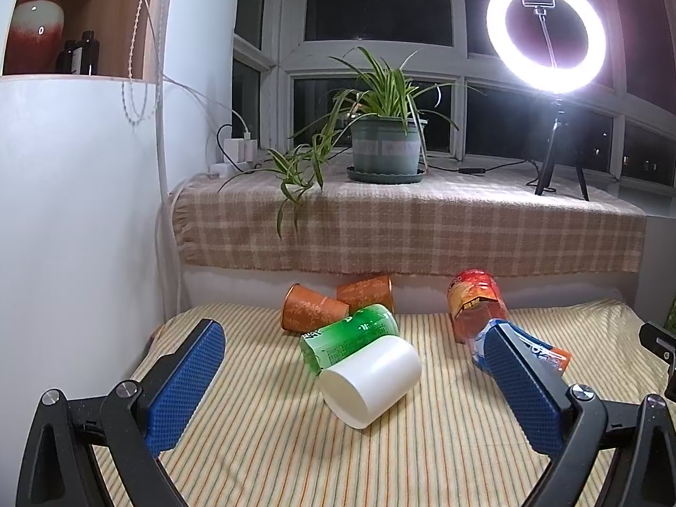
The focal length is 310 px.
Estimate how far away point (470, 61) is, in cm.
100.8
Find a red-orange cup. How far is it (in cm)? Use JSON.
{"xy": [475, 305], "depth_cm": 38.4}
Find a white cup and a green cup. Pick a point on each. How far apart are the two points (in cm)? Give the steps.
White cup: pixel (372, 388), depth ~ 26.5 cm
Green cup: pixel (348, 341), depth ~ 34.7 cm
Gap across the image ~ 3.0 cm
Depth gap = 34.7 - 26.5 = 8.2 cm
Straight-line distance = sqrt(gap across the image**2 + depth gap**2) = sqrt(3.0**2 + 8.2**2) = 8.7 cm
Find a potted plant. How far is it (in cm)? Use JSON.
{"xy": [386, 148], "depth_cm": 52.2}
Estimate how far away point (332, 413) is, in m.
0.298
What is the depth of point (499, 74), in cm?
102.0
